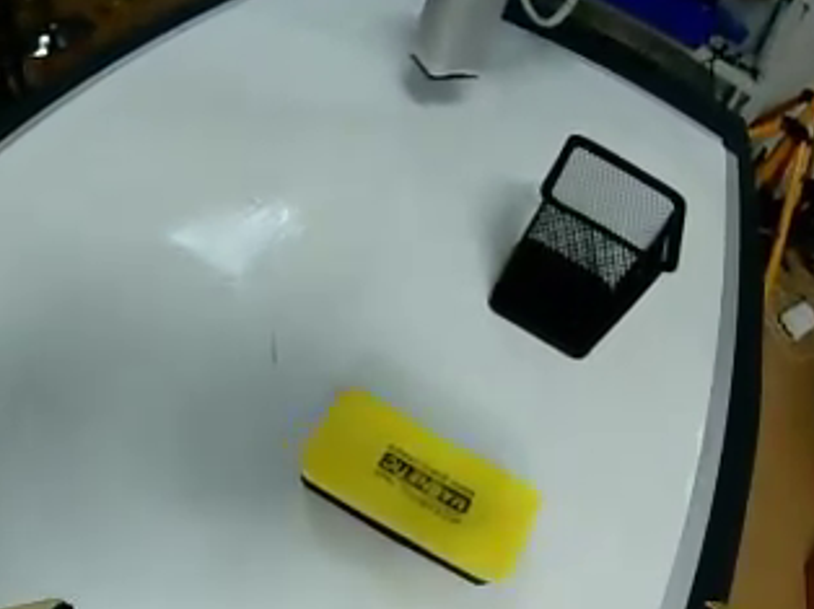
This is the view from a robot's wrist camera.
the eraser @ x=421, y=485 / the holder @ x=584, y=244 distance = 144 mm
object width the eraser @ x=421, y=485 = 51 mm
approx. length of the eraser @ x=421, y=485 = 111 mm
